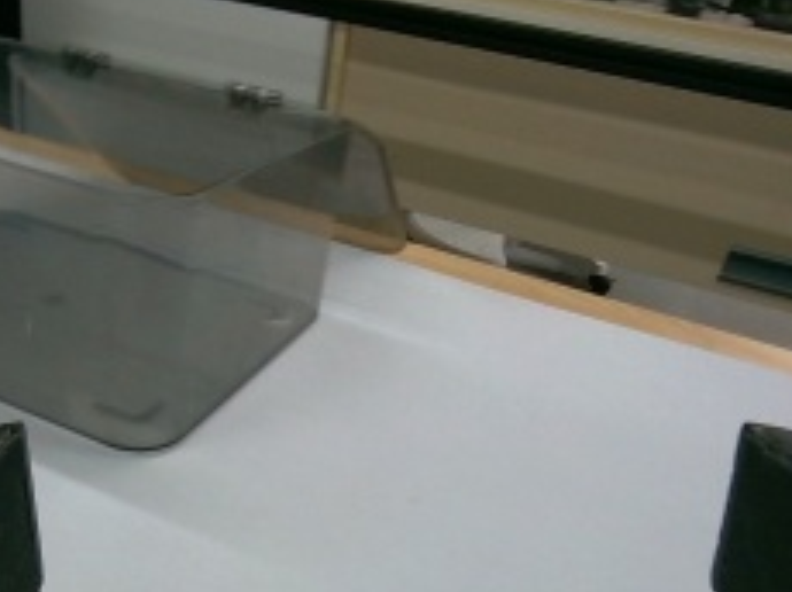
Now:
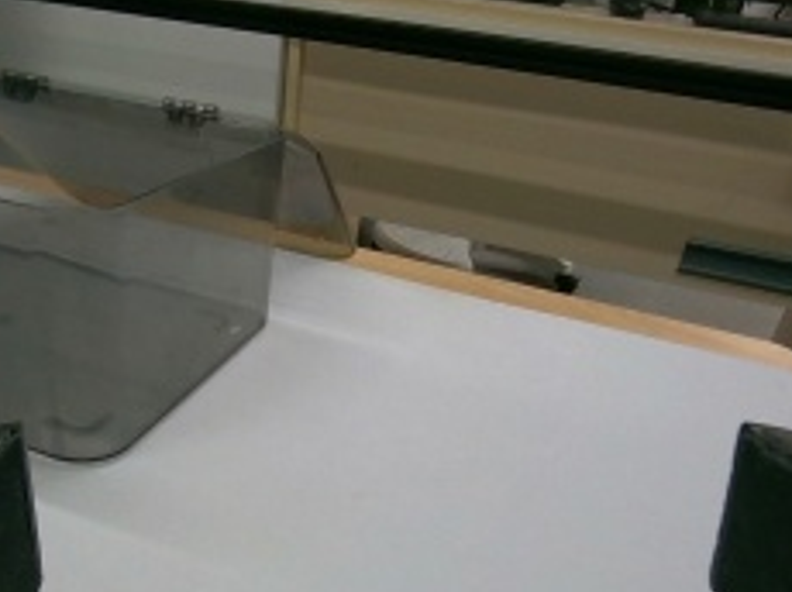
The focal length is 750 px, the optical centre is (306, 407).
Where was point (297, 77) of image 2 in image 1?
[342, 62]
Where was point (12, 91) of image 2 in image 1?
[71, 67]
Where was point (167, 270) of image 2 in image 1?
[229, 260]
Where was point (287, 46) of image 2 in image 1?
[333, 30]
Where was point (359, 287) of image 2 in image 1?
[410, 283]
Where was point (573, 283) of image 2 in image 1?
[606, 285]
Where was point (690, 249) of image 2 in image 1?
[732, 257]
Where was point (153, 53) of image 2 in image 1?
[197, 31]
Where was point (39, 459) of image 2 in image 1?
[92, 445]
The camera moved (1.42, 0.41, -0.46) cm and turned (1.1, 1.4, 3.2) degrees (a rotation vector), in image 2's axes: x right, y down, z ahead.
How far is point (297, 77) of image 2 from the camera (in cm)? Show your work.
Same point in image 1: (342, 62)
Lens distortion: small
Corrected for the turn = (342, 62) rotated by (-1.1, -1.4, -3.2) degrees = (305, 79)
Disparity in x = 305 - 297 = 8 px, too small to triangulate
Estimated depth ≈ 146.3 cm
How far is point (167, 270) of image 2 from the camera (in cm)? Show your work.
Same point in image 1: (229, 260)
Lens distortion: small
Corrected for the turn = (229, 260) rotated by (-1.1, -1.4, -3.2) degrees = (203, 280)
Disparity in x = 203 - 167 = 36 px
Pixels from centre = 203 - 306 = -103 px
Depth = (focal length · move right - pixels from centre · move ahead) / disparity = (750 · 1.42 - (-103) · (-0.46)) / 36 = (1065 - 47.38) / 36 = 1017.62 / 36 = 28.3 cm
